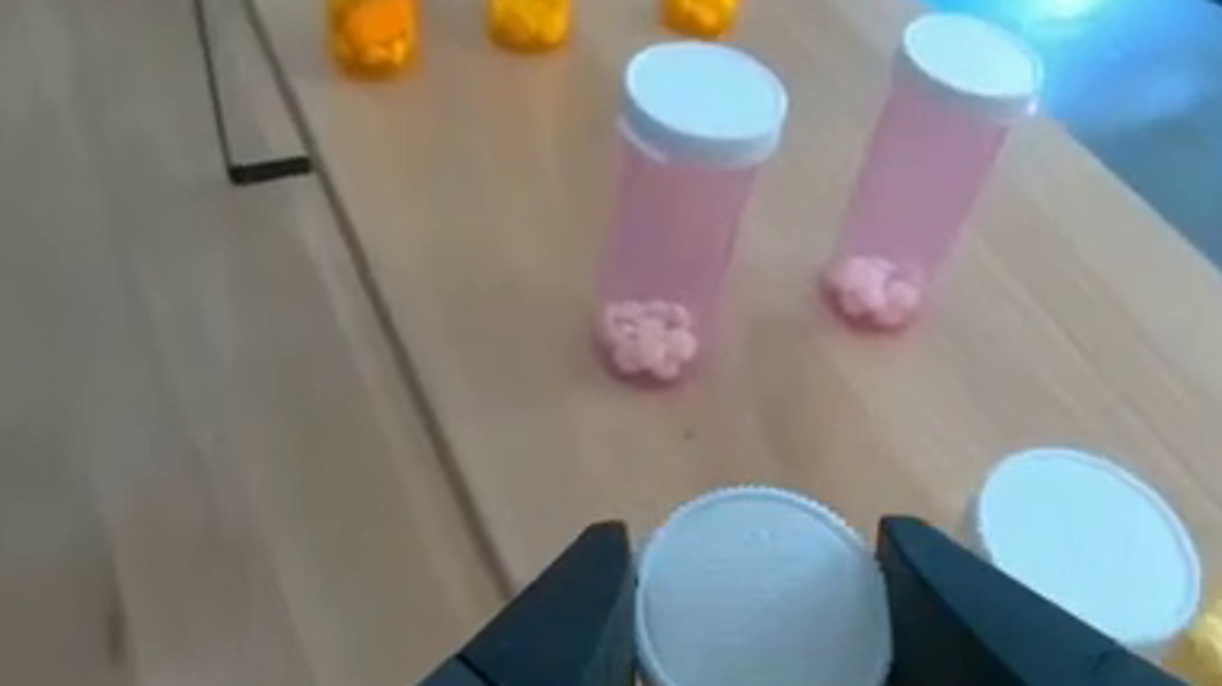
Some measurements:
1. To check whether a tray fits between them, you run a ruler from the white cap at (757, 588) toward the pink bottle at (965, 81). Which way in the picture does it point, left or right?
right
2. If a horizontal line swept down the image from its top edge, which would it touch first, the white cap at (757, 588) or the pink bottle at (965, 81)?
the pink bottle
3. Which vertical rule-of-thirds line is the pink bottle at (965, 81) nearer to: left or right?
right
